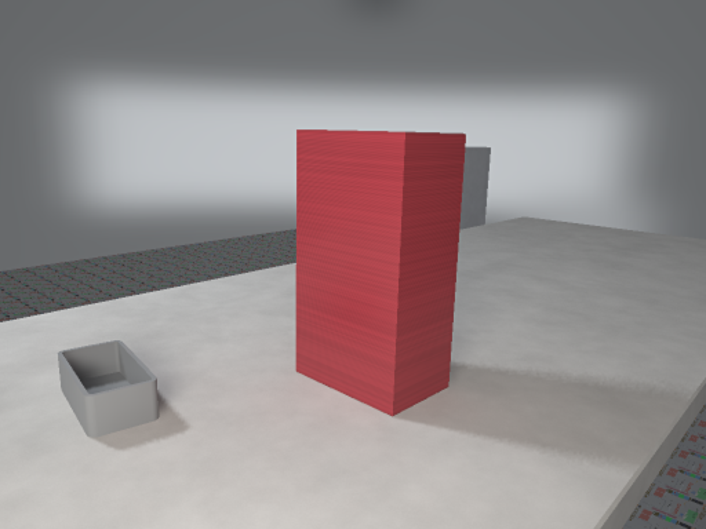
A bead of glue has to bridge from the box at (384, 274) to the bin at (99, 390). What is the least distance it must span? 12.2 centimetres
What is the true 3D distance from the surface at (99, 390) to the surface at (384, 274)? 24.0 centimetres
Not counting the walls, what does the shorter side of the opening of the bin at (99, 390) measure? 4.2 centimetres
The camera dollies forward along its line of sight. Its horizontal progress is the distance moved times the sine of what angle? 77°
